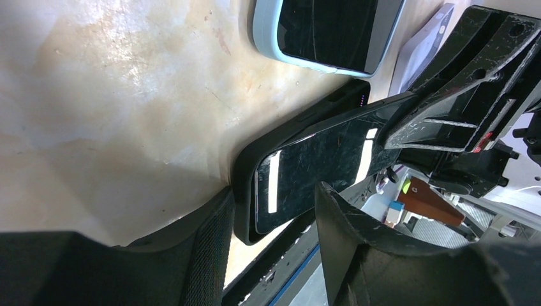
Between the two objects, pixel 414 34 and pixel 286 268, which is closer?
pixel 286 268

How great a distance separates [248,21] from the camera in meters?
0.113

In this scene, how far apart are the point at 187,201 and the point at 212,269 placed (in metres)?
0.044

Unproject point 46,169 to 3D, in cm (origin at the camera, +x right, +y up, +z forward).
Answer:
(-6.4, -0.5, 7.7)

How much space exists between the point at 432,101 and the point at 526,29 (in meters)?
0.069

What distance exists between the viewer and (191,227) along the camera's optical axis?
0.086m

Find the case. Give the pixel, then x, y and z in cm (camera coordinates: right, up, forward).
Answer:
(245,175), at (-1.5, -1.1, 14.0)

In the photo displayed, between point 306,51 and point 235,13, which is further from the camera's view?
point 306,51

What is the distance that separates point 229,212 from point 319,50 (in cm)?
9.3

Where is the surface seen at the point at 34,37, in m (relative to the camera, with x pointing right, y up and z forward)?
(-0.056, 0.027, 0.064)

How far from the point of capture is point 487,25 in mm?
200

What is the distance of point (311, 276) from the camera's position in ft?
1.215

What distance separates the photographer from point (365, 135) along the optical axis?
0.655ft

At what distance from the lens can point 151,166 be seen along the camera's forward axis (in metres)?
0.104

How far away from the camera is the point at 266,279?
0.255 m

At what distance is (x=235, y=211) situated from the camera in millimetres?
156

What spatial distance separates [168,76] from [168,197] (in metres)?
0.052

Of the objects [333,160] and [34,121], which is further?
[333,160]
